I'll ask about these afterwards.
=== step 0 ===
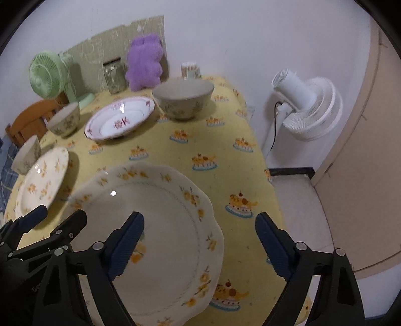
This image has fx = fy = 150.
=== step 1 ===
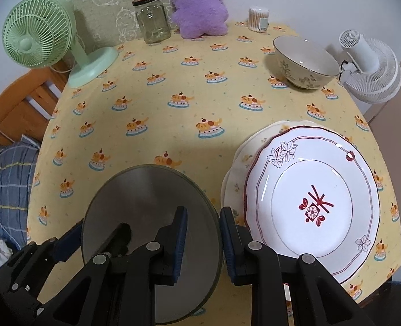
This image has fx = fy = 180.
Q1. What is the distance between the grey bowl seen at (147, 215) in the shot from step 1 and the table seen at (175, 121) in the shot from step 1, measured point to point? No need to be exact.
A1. 158 millimetres

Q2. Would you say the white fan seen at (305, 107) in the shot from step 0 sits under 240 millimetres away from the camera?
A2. no

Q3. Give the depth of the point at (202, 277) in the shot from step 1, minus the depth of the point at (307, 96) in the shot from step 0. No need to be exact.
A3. -288 millimetres

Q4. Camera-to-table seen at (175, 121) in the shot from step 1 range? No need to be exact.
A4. 258 millimetres

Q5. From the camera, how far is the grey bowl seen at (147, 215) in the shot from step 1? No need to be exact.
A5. 144 millimetres

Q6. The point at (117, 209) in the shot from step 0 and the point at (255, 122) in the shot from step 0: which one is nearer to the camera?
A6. the point at (117, 209) in the shot from step 0

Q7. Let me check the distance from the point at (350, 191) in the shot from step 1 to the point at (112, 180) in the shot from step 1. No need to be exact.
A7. 263 millimetres

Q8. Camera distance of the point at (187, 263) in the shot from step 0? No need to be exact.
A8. 139 millimetres

